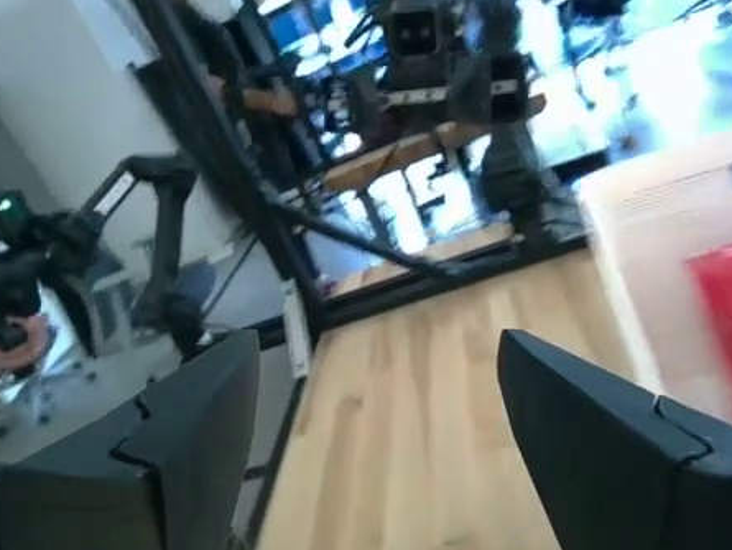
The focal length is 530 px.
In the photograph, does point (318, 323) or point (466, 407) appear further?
point (318, 323)

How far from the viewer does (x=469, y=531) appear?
1.488ft

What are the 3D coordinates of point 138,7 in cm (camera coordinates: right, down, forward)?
(-28.3, -33.3, 64.8)

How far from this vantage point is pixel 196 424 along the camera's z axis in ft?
0.225

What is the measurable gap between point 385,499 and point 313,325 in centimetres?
36.6

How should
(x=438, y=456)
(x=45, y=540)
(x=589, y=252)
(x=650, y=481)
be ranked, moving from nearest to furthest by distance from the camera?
(x=45, y=540), (x=650, y=481), (x=438, y=456), (x=589, y=252)

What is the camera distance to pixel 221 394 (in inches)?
3.07

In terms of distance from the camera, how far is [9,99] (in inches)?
123.76

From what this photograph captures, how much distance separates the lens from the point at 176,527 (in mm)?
64

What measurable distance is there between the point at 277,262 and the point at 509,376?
0.732 m

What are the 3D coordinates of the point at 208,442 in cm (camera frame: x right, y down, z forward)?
(-2.2, 2.3, 7.3)

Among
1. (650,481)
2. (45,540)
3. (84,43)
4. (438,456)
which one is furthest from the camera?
(84,43)

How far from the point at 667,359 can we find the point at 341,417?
355 millimetres

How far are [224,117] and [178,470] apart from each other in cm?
72.1

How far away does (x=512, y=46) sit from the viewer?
0.492m

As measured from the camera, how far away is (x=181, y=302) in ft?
2.925

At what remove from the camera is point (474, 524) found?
0.457 metres

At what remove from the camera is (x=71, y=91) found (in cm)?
314.9

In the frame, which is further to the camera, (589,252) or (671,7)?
(671,7)

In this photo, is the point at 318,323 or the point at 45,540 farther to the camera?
the point at 318,323

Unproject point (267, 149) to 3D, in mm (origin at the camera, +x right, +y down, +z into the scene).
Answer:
(-356, -451, 1906)

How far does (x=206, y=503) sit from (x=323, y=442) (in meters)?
0.580

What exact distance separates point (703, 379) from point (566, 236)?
31.7 cm
